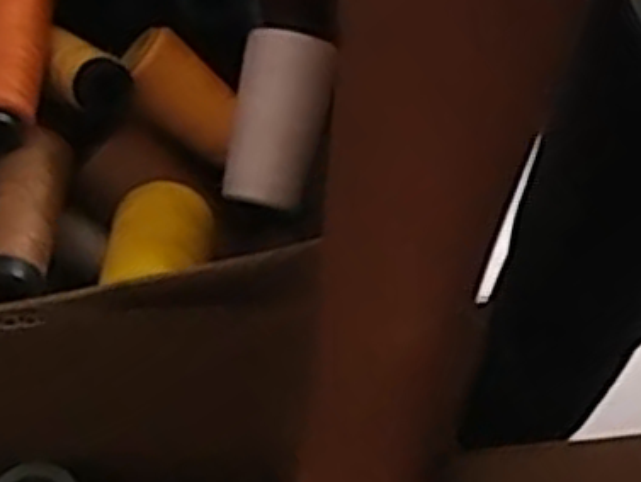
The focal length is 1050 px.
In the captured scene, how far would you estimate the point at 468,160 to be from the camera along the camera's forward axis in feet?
1.130

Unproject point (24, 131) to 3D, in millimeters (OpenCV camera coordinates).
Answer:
(-163, -60, 577)

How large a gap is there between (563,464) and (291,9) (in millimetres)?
331

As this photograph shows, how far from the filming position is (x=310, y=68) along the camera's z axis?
1.965 ft

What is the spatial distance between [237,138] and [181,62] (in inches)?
2.33

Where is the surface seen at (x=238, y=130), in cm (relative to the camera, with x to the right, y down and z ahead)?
(-4.7, -6.4, 60.9)

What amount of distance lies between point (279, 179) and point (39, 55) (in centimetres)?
14.9

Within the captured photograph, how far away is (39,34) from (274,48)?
132mm

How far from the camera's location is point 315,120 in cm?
60.1

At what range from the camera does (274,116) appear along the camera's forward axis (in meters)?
0.599

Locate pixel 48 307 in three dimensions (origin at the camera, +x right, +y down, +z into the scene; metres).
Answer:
(-0.101, 0.025, 0.389)

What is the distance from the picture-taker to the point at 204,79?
2.068 ft

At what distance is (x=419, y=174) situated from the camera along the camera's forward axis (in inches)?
13.63

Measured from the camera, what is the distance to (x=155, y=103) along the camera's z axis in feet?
2.031

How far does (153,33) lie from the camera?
62.2 cm

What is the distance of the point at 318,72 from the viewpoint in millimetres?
599
